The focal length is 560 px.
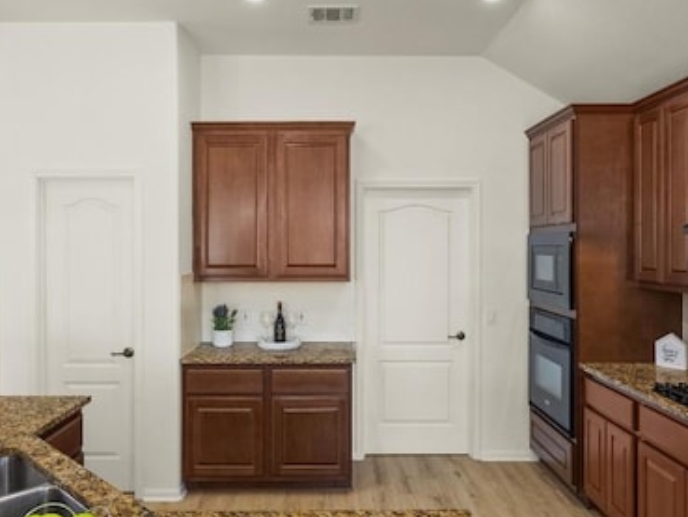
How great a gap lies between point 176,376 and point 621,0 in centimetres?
337

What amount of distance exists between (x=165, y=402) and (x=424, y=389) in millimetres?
1956

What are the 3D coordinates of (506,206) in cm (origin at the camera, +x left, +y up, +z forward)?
(-126, 41, 438)

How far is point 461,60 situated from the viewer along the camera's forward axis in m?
4.33

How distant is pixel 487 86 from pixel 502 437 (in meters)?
2.71

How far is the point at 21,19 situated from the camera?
3.60 m

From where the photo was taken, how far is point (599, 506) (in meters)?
3.40

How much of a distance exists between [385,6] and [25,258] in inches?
111

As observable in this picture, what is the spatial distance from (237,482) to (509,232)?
8.76 ft

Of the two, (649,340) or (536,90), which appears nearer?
(649,340)

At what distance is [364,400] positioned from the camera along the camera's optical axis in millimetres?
4451

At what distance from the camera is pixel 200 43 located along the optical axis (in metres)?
4.04

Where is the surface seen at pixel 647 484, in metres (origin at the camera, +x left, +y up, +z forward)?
(-1.51, -1.11, 2.85)

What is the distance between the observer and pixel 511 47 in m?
3.93

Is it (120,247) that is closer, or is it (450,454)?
(120,247)

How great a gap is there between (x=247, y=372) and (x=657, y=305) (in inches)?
105

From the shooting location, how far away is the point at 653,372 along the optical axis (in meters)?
3.35

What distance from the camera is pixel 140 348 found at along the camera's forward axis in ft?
12.2

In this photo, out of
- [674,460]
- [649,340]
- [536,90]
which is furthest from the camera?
[536,90]

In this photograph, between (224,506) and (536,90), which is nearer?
(224,506)

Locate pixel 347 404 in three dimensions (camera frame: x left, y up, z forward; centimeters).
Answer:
(-2, -95, 376)

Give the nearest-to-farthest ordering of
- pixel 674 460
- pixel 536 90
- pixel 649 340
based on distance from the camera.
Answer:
1. pixel 674 460
2. pixel 649 340
3. pixel 536 90

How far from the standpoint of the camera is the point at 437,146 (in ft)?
14.3
